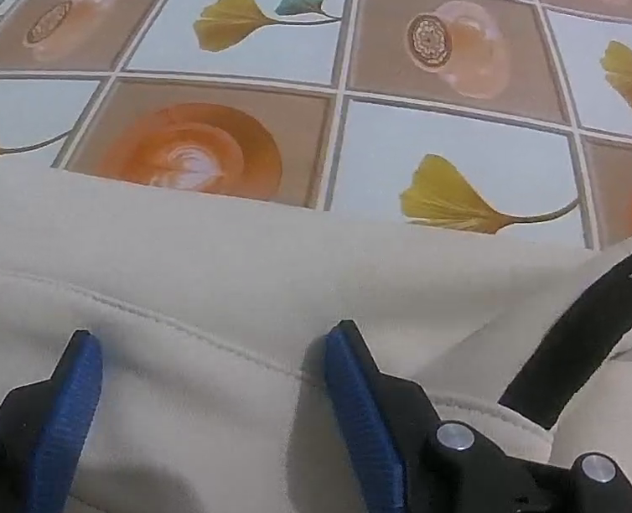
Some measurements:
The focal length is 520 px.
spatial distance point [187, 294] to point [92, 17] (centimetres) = 19.2
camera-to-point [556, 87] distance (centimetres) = 20.3
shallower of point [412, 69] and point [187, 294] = point [187, 294]
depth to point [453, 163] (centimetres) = 18.0
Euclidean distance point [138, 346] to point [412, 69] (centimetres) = 15.8
